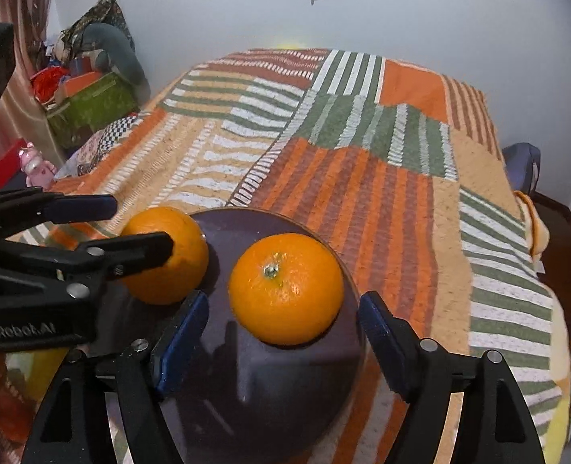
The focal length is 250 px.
Of the two, the plate at (258, 409) and the spot at pixel (252, 36), which is closest to the camera? Reply in plain English.
The plate at (258, 409) is closer.
So how far away from us is the green box at (89, 108) in this picture? (in metres) Reply in plain English.
Its depth is about 0.871 metres.
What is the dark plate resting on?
The striped cloth on the table.
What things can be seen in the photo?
Orange fruits, a dark plate, a striped cloth, a table and a black gripper.
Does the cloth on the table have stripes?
Yes, the cloth is striped.
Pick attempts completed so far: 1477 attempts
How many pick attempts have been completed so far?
1477 attempts have been completed so far.
What is the distance between the camera and the point at (181, 272)? (in metres) Reply in plain English.
Maybe 0.141 metres.
